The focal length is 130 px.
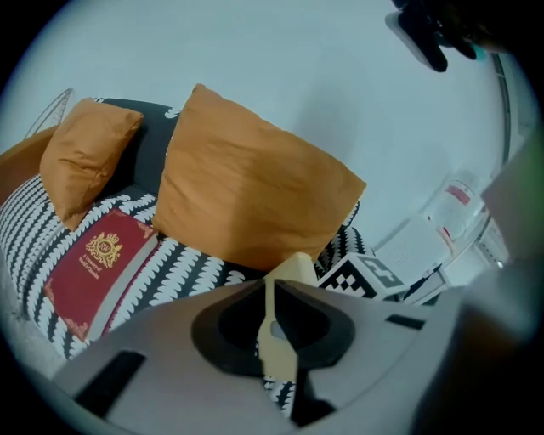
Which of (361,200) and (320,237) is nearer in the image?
(320,237)

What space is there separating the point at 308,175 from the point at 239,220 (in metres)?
0.17

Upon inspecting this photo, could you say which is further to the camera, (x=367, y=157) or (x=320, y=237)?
(x=367, y=157)

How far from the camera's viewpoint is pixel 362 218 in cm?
55.9

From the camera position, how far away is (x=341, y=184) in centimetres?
28.3

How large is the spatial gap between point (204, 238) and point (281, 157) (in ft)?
0.80

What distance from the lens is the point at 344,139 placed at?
0.36m

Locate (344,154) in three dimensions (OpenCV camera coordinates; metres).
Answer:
(0.258, -0.225, 0.391)

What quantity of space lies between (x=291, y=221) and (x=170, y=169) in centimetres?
28.4

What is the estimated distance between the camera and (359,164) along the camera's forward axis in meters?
0.41

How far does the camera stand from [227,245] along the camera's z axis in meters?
0.29

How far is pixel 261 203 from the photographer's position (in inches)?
10.03

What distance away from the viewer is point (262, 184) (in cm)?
24.2

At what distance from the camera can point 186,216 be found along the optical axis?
253mm

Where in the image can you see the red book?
(99, 273)

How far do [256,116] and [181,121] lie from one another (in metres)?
0.15

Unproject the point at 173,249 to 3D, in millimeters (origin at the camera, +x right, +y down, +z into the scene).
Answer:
(-243, 79, 269)

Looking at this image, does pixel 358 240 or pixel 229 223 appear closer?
pixel 229 223
